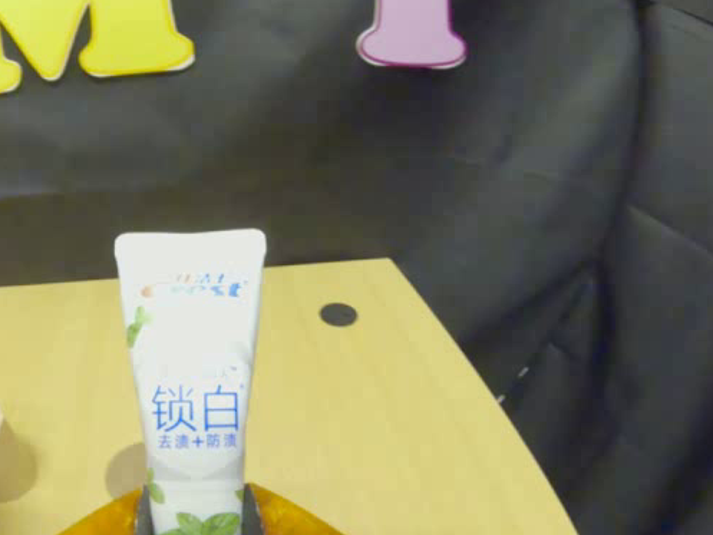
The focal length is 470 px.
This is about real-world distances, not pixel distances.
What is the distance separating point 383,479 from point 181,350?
1.188ft

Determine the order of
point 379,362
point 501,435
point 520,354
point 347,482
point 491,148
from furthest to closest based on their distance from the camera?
point 520,354 > point 491,148 > point 379,362 > point 501,435 > point 347,482

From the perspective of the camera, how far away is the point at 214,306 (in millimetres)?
112

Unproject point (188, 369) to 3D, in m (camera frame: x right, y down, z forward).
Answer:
(-0.042, 0.030, 0.108)

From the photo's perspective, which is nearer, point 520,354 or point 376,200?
point 376,200

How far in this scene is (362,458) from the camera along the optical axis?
418mm

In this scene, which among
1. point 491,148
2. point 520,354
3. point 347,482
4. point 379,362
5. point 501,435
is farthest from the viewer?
point 520,354

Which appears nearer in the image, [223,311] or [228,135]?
[223,311]

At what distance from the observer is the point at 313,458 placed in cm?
41.0

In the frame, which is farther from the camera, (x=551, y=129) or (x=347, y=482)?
(x=551, y=129)

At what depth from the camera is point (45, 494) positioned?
0.30 metres

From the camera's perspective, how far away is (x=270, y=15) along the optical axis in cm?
50.7

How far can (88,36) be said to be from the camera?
45.3 cm

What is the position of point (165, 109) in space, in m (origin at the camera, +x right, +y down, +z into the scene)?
(-0.236, -0.242, 0.535)

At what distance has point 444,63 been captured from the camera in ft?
1.93

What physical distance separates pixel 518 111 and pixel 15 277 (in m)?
0.84

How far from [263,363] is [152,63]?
45.6cm

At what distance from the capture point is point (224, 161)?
0.59m

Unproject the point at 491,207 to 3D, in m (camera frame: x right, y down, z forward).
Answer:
(0.226, -0.109, 0.727)

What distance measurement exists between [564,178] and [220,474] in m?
0.76

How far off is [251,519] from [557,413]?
93.2 centimetres

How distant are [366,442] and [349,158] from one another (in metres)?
0.42

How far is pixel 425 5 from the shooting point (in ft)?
1.76
